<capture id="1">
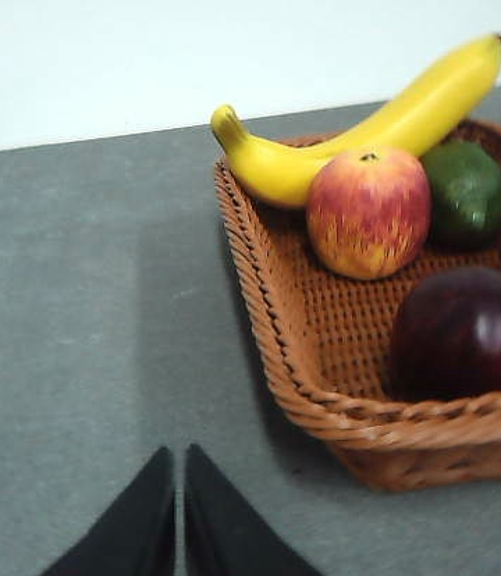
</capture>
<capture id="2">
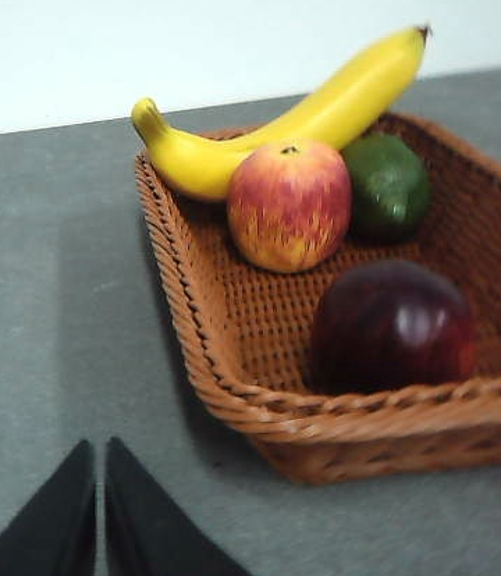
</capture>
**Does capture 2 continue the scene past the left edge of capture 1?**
no

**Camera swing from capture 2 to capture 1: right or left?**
left

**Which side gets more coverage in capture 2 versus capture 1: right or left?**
right

